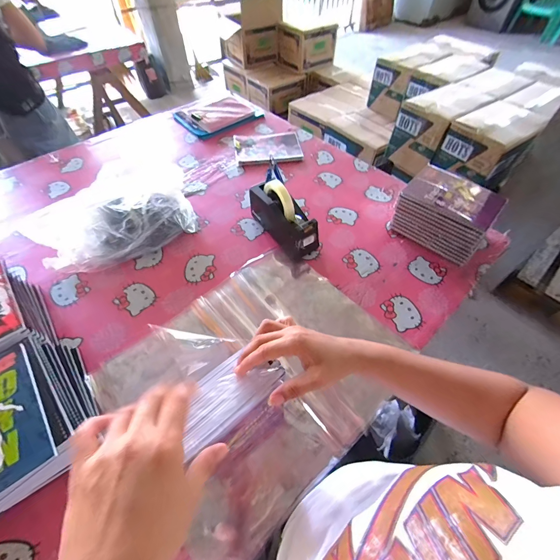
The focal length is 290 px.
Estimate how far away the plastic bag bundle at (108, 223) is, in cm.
71.5
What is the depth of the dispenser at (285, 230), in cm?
70.1
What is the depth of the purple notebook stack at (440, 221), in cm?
70.7
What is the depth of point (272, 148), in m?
0.969
